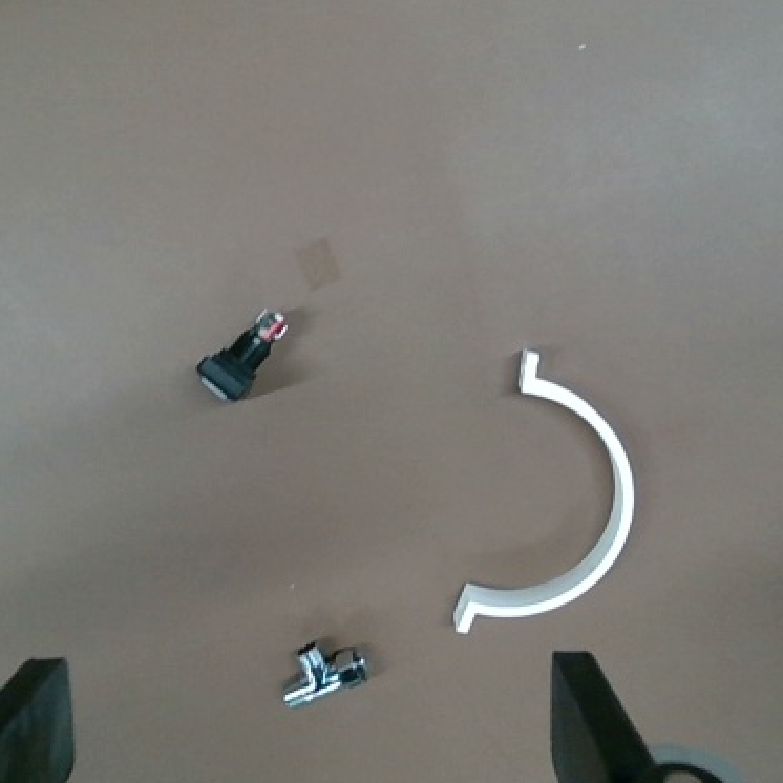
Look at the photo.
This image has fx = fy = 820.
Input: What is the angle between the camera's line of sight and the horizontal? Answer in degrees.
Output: 80
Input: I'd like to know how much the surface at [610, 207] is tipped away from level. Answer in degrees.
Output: 0
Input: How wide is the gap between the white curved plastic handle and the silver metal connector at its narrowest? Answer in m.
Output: 0.071
